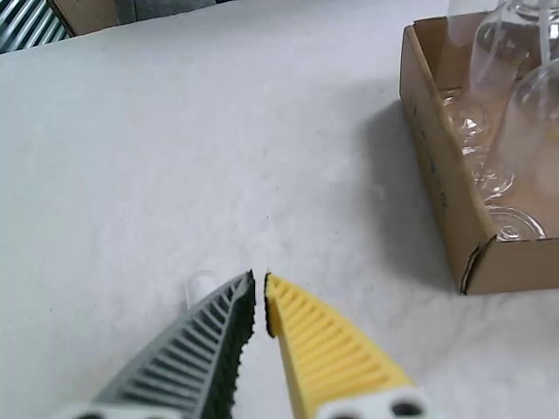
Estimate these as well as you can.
Q1. the depth at the point at 37,371? Tell me briefly.
A1. Around 190 millimetres.

Q2. Along the viewing direction, how far away is the point at 294,135? Tell me briefly.
A2. It's 262 millimetres away.

Q3. Estimate how far from the lens the box near 437,192 is. Tell me briefly.
A3. 204 millimetres.

Q4. Depth estimate for the point at 507,231, please. Tell me briefly.
A4. It's 192 millimetres away.

Q5. Seen from the camera, which is farther off, the point at 40,385 or the point at 47,122? Tell me briefly.
A5. That's the point at 47,122.

